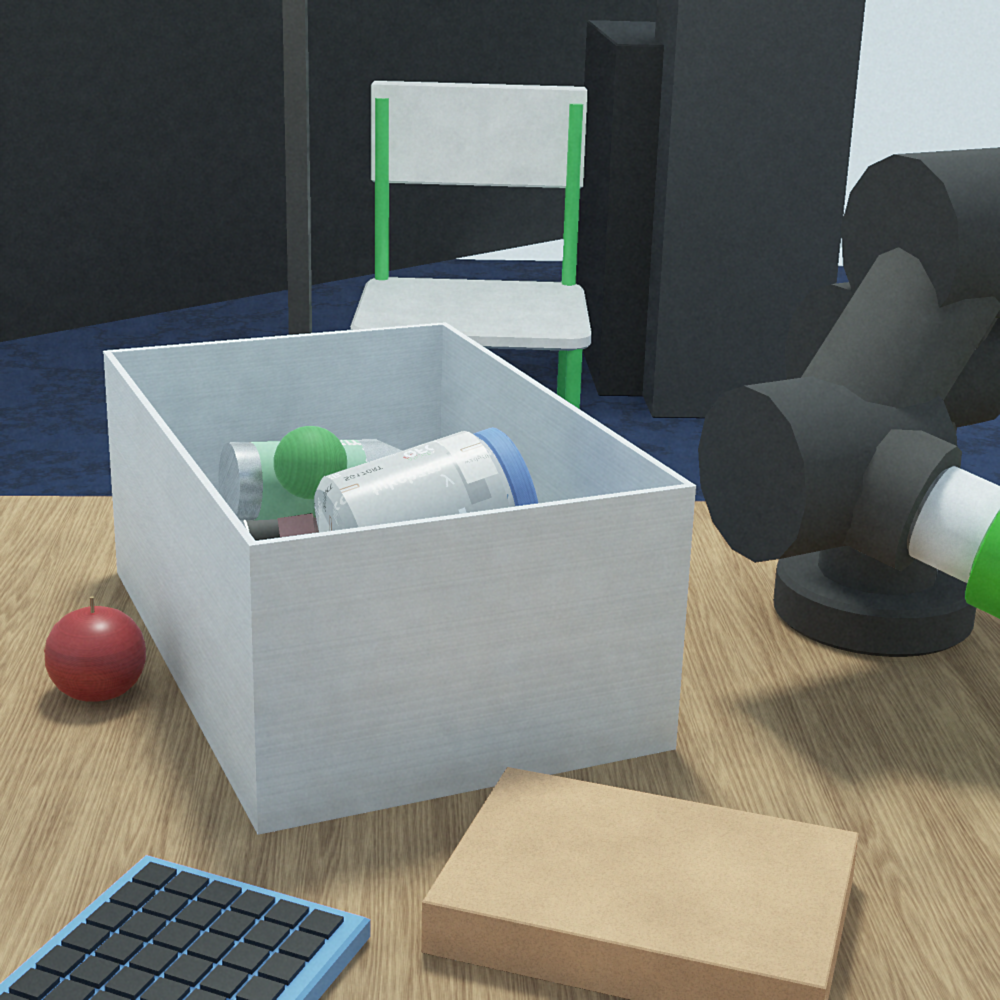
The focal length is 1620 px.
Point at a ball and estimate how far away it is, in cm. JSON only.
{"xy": [308, 459], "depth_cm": 99.9}
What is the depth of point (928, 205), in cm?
97.8
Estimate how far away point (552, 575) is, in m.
0.902
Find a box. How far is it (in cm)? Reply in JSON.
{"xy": [642, 894], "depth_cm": 78.7}
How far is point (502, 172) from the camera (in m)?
3.221
